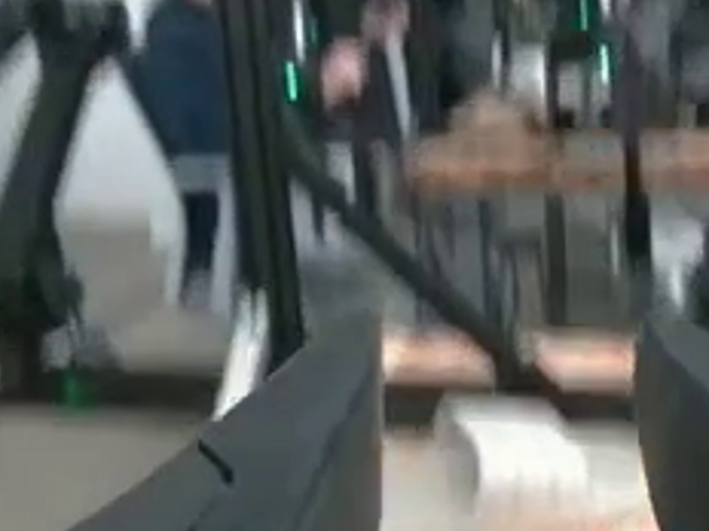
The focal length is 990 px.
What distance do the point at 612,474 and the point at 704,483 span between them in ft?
1.95

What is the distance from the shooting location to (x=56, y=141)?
860 millimetres

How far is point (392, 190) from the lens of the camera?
1.98 m

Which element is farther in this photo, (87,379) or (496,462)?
(87,379)

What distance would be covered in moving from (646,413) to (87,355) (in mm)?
878

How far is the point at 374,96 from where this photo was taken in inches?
80.70

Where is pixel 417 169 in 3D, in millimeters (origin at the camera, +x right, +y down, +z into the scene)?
(120, -181, 1837)

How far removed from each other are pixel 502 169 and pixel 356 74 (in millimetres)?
445

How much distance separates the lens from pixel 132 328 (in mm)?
3539

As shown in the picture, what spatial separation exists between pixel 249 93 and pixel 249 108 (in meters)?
0.01

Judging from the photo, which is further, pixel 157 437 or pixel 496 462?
pixel 157 437

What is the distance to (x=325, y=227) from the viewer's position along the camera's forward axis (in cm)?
79.6

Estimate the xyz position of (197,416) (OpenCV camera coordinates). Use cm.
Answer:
(-12.6, 12.2, 84.1)

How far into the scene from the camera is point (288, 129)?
743mm

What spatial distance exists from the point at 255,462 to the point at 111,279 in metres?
4.17

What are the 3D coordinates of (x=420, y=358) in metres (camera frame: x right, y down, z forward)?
(0.063, 0.084, 0.926)

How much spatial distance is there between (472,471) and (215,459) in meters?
0.58

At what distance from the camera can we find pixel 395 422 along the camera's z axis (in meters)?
0.79

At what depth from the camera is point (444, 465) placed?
671 mm

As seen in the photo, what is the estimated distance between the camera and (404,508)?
27.11 inches
